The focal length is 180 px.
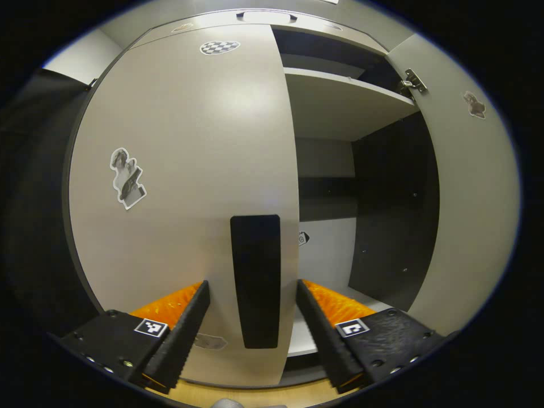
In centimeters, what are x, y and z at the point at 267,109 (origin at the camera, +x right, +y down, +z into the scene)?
(-0.2, -9.1, 13.5)

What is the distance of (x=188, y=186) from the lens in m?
0.127

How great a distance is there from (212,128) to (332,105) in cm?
21.4

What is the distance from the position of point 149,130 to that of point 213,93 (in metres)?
0.068

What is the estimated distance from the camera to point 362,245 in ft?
1.327

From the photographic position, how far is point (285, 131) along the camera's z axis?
0.136 meters

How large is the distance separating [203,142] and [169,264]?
117 millimetres

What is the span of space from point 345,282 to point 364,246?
0.148 metres

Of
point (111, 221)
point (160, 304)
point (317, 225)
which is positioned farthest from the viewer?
point (317, 225)

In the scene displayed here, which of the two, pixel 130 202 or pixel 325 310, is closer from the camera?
pixel 325 310

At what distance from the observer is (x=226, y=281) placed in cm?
13.2

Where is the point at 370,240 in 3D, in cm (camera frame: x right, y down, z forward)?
(23.2, 9.5, 37.3)

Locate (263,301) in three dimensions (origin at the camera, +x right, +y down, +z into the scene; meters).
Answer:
(-0.005, 0.090, 0.129)

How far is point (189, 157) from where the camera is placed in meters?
0.127

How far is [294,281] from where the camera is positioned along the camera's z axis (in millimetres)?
137

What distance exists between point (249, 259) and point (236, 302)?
0.053 m

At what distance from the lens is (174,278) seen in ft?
0.415

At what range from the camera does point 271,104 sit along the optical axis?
0.442 ft

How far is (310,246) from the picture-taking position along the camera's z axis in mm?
429

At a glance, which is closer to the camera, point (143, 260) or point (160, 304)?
point (160, 304)

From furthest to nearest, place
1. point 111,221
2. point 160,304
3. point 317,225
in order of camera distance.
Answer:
1. point 317,225
2. point 111,221
3. point 160,304

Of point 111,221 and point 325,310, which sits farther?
point 111,221

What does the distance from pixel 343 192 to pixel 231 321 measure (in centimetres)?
40.1
